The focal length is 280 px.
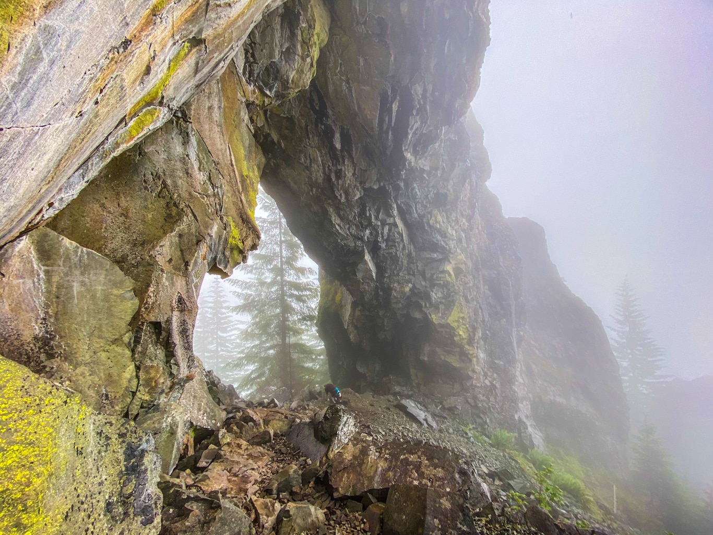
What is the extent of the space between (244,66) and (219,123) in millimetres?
1588

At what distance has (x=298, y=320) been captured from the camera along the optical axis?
1733 centimetres

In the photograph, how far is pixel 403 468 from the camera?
555 centimetres

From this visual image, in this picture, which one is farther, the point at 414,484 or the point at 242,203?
the point at 242,203

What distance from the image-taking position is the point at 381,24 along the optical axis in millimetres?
8883

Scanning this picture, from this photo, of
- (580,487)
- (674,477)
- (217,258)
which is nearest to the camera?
(217,258)

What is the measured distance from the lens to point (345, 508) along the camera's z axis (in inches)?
183

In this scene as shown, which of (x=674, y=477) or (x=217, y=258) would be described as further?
(x=674, y=477)

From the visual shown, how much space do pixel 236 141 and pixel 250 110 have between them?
112 centimetres

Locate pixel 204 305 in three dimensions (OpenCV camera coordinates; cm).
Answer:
(-2224, 559, 4116)

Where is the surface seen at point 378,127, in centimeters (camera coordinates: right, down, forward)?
(85, -533, 1070)

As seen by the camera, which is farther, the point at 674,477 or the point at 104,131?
the point at 674,477

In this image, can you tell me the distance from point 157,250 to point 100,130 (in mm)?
2107

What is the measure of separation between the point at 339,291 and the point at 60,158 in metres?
13.7

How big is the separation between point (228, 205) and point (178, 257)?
7.50 feet

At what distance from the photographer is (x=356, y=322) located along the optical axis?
1545 centimetres

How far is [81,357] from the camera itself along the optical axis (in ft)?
11.0

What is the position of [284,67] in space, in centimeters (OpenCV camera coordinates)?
(-179, -497, 696)

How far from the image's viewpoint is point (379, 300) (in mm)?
14680

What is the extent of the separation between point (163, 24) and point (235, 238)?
483 centimetres

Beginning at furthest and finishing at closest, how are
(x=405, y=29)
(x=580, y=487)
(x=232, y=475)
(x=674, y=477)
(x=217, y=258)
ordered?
(x=674, y=477) → (x=580, y=487) → (x=405, y=29) → (x=217, y=258) → (x=232, y=475)

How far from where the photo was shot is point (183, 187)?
5.07 metres

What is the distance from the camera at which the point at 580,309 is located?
26594 mm
